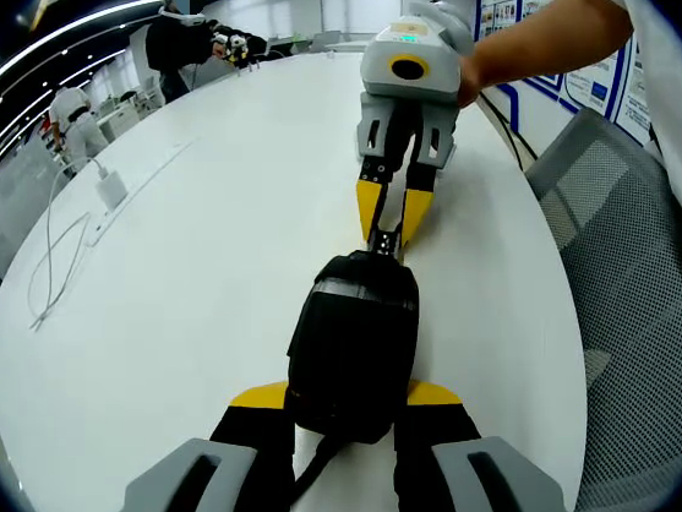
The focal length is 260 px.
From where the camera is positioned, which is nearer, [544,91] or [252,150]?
[252,150]

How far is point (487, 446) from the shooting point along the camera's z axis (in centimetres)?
5.0

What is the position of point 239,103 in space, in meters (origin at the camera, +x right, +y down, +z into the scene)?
(-0.269, -0.397, 0.555)

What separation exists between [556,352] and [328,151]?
341 millimetres

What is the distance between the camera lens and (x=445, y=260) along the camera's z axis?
0.204 meters

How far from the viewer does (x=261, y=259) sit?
212 mm

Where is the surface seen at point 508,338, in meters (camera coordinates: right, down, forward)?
(0.123, 0.060, 0.154)

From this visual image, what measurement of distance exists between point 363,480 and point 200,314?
0.540 ft

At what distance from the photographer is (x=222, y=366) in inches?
6.03

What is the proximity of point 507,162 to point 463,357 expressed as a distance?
32.0cm

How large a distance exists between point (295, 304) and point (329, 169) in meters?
0.179

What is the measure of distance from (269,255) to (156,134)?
628mm

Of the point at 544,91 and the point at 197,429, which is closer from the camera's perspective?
the point at 197,429

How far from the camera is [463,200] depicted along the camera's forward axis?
0.254 m

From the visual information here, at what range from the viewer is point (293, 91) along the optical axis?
582 millimetres

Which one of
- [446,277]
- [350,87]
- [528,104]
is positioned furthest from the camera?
[528,104]

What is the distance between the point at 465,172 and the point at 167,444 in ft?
1.344

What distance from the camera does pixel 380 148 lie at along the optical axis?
196 millimetres

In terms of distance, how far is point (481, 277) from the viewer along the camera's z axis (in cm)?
19.1

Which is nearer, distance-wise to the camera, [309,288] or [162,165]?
[309,288]

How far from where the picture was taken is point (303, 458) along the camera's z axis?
115mm

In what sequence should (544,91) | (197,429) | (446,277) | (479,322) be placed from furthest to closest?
(544,91) → (446,277) → (479,322) → (197,429)

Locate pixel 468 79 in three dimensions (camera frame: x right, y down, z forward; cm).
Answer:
(12.0, -17.3, 18.5)
